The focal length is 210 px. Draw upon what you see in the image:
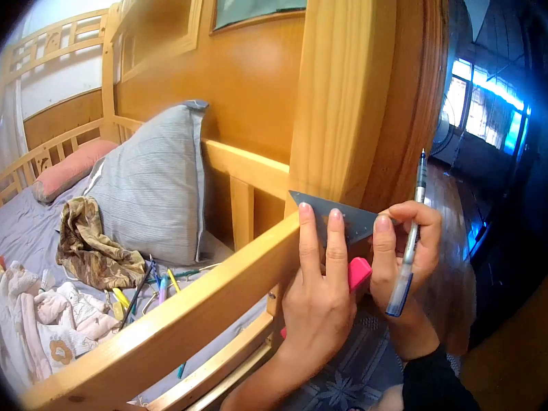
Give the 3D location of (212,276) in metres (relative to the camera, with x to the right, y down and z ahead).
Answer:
(-0.047, 0.054, 0.151)

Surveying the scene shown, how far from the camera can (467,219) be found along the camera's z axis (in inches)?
59.92

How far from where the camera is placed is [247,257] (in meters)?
0.172

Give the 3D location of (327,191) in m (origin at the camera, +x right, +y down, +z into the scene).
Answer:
(0.056, -0.014, 0.215)

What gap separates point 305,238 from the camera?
0.641ft

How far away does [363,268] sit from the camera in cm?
17.7

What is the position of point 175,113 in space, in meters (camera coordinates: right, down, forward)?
(-0.237, -0.221, 0.431)

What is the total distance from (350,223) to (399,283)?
77 millimetres

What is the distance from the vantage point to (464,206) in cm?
173.3

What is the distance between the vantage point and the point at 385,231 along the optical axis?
0.168 meters

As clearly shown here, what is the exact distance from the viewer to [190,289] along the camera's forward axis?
0.138 m

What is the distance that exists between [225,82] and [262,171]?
25.2 cm

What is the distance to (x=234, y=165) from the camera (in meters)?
0.423

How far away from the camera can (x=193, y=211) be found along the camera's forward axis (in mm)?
460
